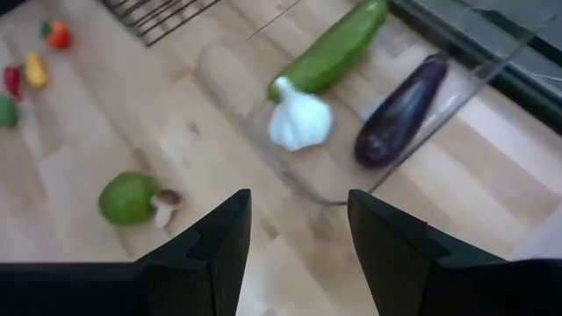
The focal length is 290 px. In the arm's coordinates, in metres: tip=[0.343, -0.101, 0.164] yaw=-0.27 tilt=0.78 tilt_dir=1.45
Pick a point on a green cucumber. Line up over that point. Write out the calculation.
Green cucumber: at (334, 48)
Where the gripper would land: (318, 250)
Error right in the picture ≈ 0.028 m
Error up in the picture ≈ 0.189 m
Picture right, in the arm's axes = (cos(yaw), sin(yaw)) = (cos(-0.27), sin(-0.27)) = (0.964, -0.267)
Picture up, in the arm's axes = (-sin(yaw), cos(yaw)) = (0.267, 0.964)
Move = error right × picture right + error up × picture up = 0.028 × (0.964, -0.267) + 0.189 × (0.267, 0.964) = (0.077, 0.175) m
New position = tip + move = (0.343, -0.101) + (0.077, 0.175) = (0.420, 0.074) m
Length of the move = √(0.077² + 0.175²) = 0.191 m
Lined up to begin with (within 0.02 m)? 0.191 ≥ 0.02, so no
